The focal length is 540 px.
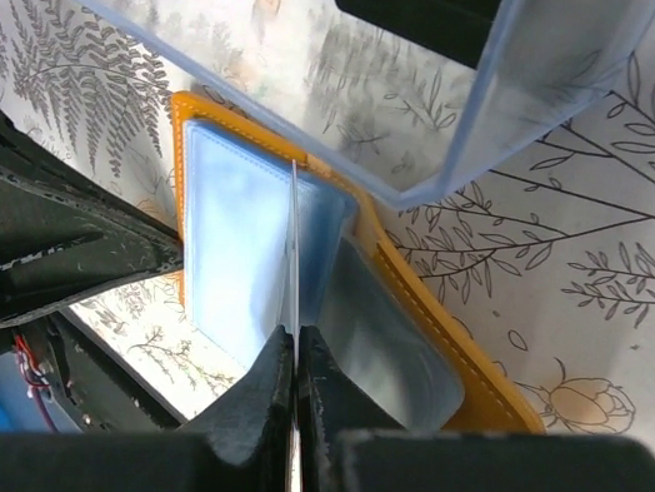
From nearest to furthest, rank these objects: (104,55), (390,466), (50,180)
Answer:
(390,466), (50,180), (104,55)

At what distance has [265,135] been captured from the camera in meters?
0.17

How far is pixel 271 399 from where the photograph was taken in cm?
9.2

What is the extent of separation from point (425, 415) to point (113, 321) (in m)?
0.24

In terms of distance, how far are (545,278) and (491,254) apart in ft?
0.04

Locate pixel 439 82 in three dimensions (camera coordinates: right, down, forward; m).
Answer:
(0.025, -0.037, 0.127)

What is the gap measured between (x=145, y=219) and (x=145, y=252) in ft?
0.04

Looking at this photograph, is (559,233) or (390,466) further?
(559,233)

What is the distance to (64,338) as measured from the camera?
1.323 feet

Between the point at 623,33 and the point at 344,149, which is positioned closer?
the point at 623,33

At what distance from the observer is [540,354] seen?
0.14 meters

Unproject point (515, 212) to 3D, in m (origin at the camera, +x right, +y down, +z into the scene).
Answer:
(0.043, -0.008, 0.126)

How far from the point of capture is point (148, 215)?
0.22 metres

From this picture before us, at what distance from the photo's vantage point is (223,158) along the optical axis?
0.17m

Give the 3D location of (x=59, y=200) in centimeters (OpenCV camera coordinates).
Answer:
(-9.6, -1.6, 19.0)

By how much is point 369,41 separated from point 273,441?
0.330ft

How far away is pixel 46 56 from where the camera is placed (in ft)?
0.83

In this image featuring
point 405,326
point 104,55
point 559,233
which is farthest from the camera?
point 104,55

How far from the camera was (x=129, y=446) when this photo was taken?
0.107 ft

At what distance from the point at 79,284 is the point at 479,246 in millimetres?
158

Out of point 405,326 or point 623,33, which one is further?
point 405,326

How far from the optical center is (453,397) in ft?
0.46

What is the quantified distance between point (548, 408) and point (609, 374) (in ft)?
0.07
